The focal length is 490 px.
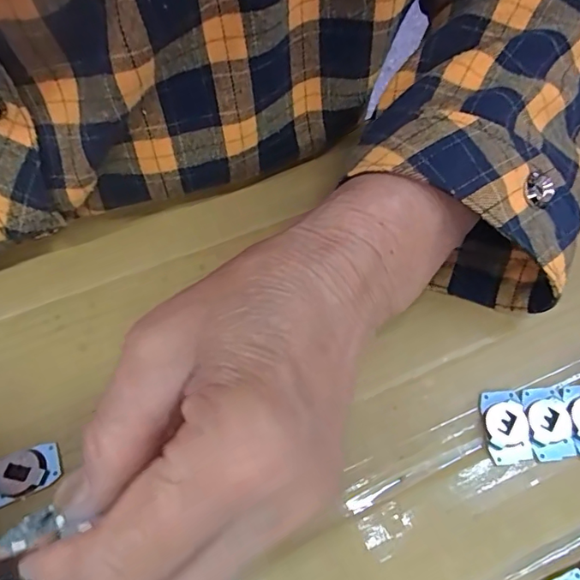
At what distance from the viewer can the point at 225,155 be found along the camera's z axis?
0.233 m

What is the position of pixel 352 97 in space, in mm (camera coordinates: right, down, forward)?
(31, -95, 235)

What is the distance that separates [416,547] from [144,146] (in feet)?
0.666

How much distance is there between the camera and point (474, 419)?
8.10 inches

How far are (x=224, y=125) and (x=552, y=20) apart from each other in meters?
0.151

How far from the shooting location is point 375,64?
222mm

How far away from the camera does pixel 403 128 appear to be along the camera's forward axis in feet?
0.604

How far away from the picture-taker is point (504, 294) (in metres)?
0.225

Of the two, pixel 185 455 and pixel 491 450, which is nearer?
pixel 185 455

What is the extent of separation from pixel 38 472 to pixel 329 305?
14.1cm

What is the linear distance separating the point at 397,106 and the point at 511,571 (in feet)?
0.621

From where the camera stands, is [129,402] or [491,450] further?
[491,450]

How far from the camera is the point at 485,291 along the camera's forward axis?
22.8 cm

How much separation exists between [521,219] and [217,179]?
0.477ft

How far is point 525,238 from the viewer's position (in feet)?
0.583

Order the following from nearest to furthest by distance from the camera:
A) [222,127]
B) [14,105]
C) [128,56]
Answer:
[128,56]
[14,105]
[222,127]

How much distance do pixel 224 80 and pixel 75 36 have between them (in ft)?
0.184

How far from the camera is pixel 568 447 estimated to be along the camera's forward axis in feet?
0.642

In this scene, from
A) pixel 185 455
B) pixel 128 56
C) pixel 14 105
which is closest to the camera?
pixel 185 455

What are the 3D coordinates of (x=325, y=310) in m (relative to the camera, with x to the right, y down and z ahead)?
(0.012, 0.006, 0.156)

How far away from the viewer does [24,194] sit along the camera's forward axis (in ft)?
0.700

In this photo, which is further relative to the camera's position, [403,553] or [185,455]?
[403,553]

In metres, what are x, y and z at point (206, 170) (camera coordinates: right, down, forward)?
(-0.040, -0.058, 0.238)
